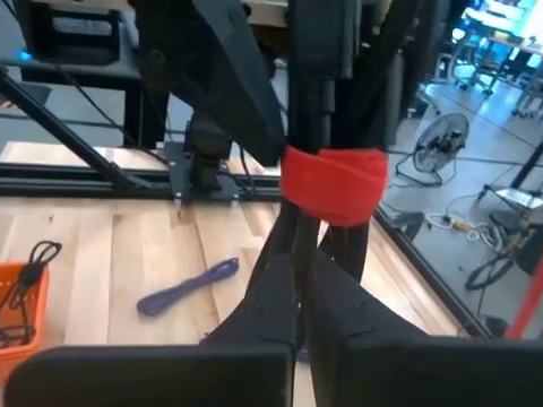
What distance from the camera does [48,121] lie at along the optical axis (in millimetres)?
527

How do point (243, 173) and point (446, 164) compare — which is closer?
point (243, 173)

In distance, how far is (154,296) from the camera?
1.559ft

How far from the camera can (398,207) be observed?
2743mm

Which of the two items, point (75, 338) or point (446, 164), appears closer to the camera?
point (75, 338)

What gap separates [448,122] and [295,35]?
3.403m

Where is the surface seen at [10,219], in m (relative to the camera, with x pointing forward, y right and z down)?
(0.533, -0.392, 0.025)

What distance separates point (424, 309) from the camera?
601 millimetres

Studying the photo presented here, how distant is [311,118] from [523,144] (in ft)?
19.279

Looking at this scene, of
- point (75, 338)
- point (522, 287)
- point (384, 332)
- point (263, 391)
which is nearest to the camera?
point (263, 391)

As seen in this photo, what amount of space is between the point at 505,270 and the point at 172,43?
260.0 cm

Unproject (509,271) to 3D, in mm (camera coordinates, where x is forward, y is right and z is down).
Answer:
(2336, 1496, 431)

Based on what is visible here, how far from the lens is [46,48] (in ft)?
0.456

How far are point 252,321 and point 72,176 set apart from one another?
0.670 m

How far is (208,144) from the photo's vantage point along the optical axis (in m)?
0.628

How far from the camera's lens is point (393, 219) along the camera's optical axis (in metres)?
0.762

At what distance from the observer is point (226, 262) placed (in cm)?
55.8
